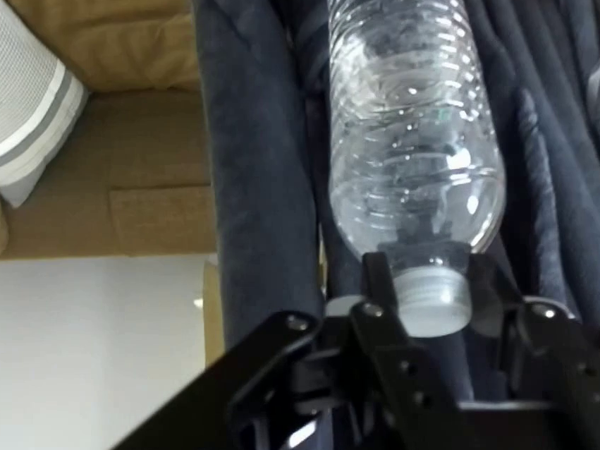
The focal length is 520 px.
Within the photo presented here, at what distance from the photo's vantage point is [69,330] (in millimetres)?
1511

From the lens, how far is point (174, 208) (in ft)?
3.69

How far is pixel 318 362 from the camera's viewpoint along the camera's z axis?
0.12 meters

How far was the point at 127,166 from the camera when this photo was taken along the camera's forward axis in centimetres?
114.7

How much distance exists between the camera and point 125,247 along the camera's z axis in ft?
3.89

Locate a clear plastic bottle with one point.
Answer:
(413,128)

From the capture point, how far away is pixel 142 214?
1.14m

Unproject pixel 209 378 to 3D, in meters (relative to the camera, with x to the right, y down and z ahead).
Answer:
(-0.017, 0.030, 0.102)

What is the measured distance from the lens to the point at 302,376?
11.6 centimetres

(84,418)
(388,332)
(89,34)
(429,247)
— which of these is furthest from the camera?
(84,418)

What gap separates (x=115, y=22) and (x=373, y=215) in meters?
0.99

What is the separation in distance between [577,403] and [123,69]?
3.860 ft

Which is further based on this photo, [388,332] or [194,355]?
[194,355]

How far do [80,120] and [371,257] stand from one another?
122.3 centimetres

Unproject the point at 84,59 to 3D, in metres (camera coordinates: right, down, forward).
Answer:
(-0.438, -0.339, 1.090)

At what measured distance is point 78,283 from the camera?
5.141 feet

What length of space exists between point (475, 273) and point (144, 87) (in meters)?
1.16

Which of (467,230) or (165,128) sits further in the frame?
(165,128)
